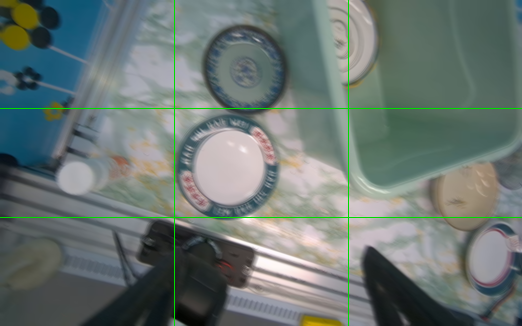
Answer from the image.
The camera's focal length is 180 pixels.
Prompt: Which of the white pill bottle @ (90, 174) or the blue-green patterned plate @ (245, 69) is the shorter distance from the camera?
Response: The white pill bottle.

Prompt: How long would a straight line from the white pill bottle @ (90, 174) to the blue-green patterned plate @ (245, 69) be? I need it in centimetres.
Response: 28.0 cm.

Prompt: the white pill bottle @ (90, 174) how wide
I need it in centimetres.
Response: 4.2 cm.

